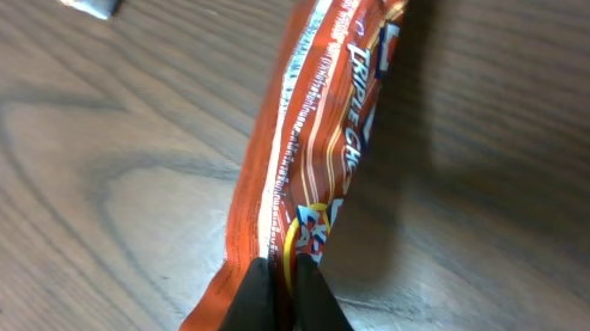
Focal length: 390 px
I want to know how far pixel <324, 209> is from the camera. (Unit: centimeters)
9.7 cm
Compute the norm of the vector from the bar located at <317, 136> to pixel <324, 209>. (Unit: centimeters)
1.8 cm
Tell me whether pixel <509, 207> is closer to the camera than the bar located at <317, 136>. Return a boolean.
False
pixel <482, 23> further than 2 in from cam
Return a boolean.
True
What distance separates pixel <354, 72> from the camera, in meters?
0.101 m
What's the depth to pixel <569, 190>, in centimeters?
12.0 cm
